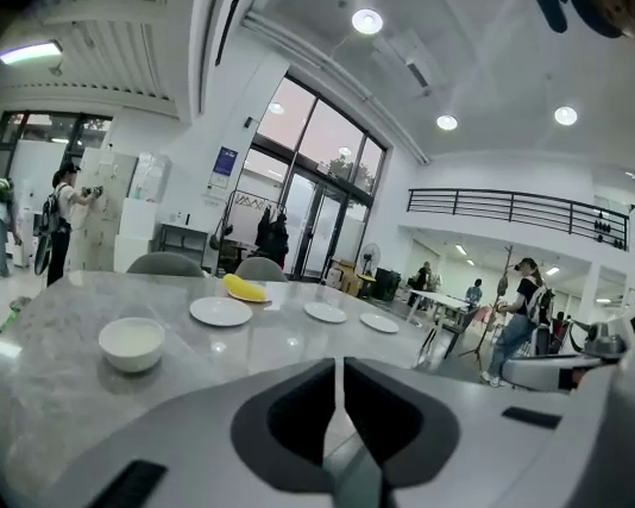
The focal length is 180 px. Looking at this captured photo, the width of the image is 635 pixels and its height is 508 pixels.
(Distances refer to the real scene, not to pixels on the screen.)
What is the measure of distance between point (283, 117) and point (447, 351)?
512.7cm

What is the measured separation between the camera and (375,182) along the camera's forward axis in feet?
16.75

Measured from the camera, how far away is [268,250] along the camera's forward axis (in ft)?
7.50

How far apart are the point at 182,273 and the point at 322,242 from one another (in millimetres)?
3928

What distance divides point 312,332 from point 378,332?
0.779 ft

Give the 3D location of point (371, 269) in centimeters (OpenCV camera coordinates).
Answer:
(153.1, 42.9, 491.4)

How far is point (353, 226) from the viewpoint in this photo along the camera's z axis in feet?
16.27

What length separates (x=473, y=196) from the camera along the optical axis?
3838mm

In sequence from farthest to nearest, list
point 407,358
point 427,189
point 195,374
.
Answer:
point 427,189 → point 407,358 → point 195,374

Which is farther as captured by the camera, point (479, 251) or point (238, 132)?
point (479, 251)

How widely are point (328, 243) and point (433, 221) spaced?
322.2cm

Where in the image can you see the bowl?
(130, 340)

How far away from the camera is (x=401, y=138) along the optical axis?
4.68 meters

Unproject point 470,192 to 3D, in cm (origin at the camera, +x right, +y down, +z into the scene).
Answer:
(424.7, -188.3, 394.4)

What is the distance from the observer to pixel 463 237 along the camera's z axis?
4189 mm

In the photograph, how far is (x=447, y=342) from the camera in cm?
262.0

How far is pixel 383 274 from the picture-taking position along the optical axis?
4.55m
